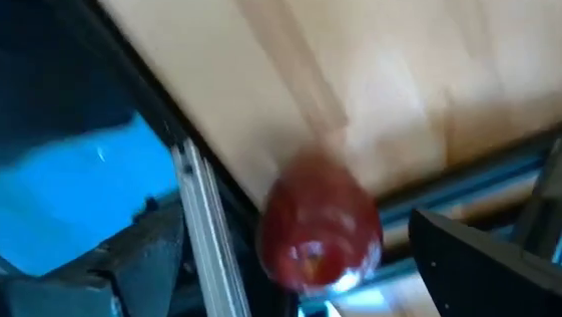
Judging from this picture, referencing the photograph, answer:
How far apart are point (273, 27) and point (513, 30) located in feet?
0.45

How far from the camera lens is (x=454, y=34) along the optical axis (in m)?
0.19

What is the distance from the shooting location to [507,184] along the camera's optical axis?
22.1 cm

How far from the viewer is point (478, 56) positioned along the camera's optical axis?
19.3 cm

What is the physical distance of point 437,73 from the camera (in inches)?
7.90

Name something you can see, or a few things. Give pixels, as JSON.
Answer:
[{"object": "blurred red round fruit", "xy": [319, 232]}]

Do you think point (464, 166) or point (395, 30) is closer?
point (395, 30)

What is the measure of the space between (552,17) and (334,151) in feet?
0.47

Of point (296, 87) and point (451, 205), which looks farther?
point (451, 205)

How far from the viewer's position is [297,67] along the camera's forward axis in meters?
0.21

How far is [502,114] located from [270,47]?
152mm

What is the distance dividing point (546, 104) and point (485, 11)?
7.2cm

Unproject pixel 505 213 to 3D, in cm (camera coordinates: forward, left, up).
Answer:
(23.5, -16.4, -4.0)

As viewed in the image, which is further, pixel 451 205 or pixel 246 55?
pixel 451 205

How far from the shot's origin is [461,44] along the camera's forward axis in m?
0.19

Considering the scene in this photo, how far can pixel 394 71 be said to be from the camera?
0.663ft

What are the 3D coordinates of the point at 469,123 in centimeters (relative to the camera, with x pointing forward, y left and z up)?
(21.1, -12.2, 2.2)

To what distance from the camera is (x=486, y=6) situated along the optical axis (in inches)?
7.05
